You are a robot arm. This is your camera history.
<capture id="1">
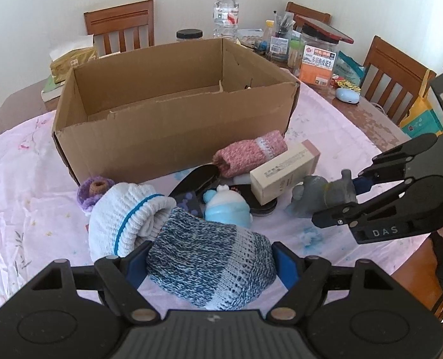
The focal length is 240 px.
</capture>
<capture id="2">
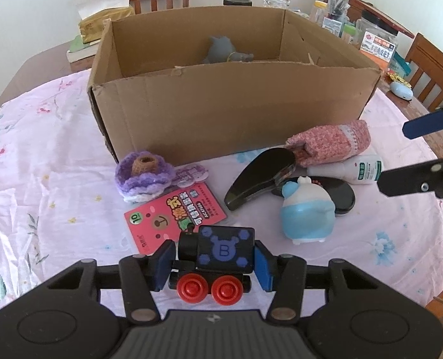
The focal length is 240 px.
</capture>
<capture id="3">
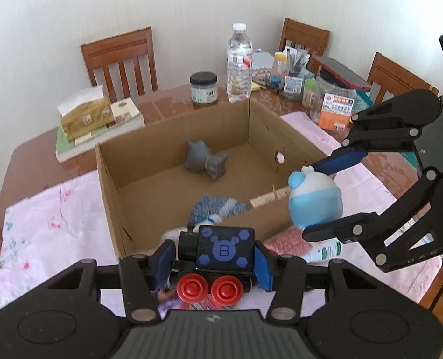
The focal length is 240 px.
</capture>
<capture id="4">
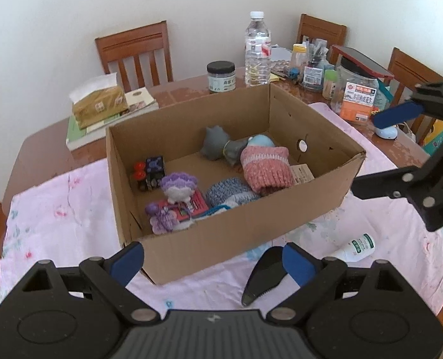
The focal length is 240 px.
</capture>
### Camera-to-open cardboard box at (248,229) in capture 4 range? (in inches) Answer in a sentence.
The open cardboard box at (248,229) in capture 4 appears at a camera distance of 9.3 in.

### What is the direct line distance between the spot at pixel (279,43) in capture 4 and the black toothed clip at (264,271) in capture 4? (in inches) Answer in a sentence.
Measured point to point, the spot at pixel (279,43) in capture 4 and the black toothed clip at (264,271) in capture 4 are 62.5 in apart.

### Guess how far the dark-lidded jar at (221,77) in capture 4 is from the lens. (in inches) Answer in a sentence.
The camera sees the dark-lidded jar at (221,77) in capture 4 at a depth of 21.5 in.

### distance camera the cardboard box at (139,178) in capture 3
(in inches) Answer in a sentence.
The camera sees the cardboard box at (139,178) in capture 3 at a depth of 16.4 in.

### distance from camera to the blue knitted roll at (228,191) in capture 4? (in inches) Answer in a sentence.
The distance between the camera and the blue knitted roll at (228,191) in capture 4 comes out to 12.0 in.

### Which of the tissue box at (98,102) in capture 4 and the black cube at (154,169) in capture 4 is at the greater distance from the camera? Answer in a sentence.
Seen from the camera, of the tissue box at (98,102) in capture 4 and the black cube at (154,169) in capture 4 the further one is the tissue box.

